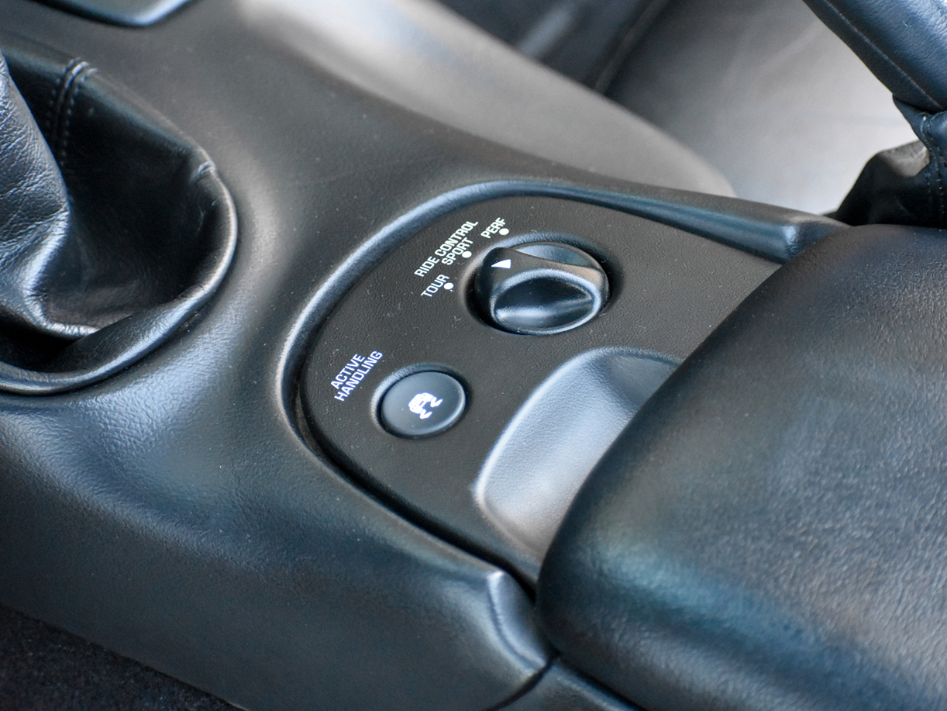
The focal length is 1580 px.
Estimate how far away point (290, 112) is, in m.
0.477
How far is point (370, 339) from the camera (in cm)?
41.3
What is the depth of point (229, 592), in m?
0.393
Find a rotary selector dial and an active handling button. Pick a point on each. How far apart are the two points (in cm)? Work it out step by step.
Rotary selector dial: pixel (539, 288), depth ~ 41.9 cm
Active handling button: pixel (422, 405), depth ~ 39.6 cm
Difference in the image plane ~ 4.2 cm
Depth difference = 41.9 - 39.6 = 2.3 cm
Total distance = sqrt(difference in the image plane**2 + depth difference**2) = sqrt(4.2**2 + 2.3**2) = 4.8 cm
